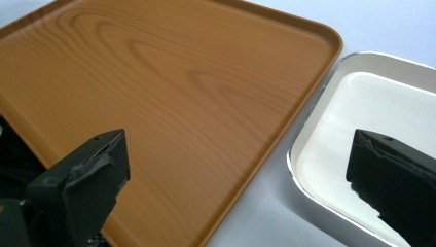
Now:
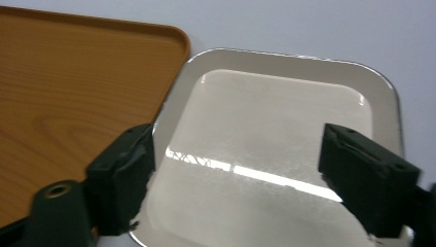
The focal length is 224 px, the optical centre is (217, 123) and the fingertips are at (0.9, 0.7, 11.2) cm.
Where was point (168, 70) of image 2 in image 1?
[314, 62]
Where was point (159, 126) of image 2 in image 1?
[317, 105]
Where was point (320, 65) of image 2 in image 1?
out of view
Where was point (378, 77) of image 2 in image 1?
out of view
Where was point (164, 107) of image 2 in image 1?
[320, 93]
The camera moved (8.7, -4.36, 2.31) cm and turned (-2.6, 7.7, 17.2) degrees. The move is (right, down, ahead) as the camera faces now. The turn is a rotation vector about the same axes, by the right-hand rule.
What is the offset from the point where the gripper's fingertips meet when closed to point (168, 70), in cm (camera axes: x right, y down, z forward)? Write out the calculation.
In image 1: (314, 62)
Lens distortion: small
Without the rotation = (314, 62) rotated by (2.6, -7.7, -17.2) degrees = (259, 33)
Disparity in x = 259 - 168 = 91 px
Pixels from centre = 259 - 217 = 42 px
Depth = (focal length * move right - pixels from centre * move ahead) / disparity = (224 * 8.7 - 42 * 2.31) / 91 = (1948.8 - 97.02) / 91 = 1851.78 / 91 = 20.3 cm
Right of the camera = (x - centre x) * depth / focal length = (168 - 217) * 20.3 / 224 = -4.4 cm
Down from the camera = (y - centre y) * depth / focal length = (70 - 123) * 20.3 / 224 = -4.8 cm
Offset = (right, down, depth) - fingertips = (-4.4, -4.8, 20.3) - (0.9, 0.7, 11.2) = (-5.3, -5.5, 9.1) cm
Between the fingers? no
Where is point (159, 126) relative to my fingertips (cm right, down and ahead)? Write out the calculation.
In image 1: (317, 105)
Lens distortion: small
Without the rotation = (317, 105) rotated by (2.6, -7.7, -17.2) degrees = (273, 73)
Disparity in x = 273 - 159 = 114 px
Pixels from centre = 273 - 217 = 56 px
Depth = (focal length * move right - pixels from centre * move ahead) / disparity = (224 * 8.7 - 56 * 2.31) / 114 = (1948.8 - 129.36) / 114 = 1819.44 / 114 = 16.0 cm
Right of the camera = (x - centre x) * depth / focal length = (159 - 217) * 16.0 / 224 = -4.1 cm
Down from the camera = (y - centre y) * depth / focal length = (126 - 123) * 16.0 / 224 = 0.2 cm
Offset = (right, down, depth) - fingertips = (-4.1, 0.2, 16.0) - (0.9, 0.7, 11.2) = (-5.0, -0.5, 4.8) cm
Between the fingers? no
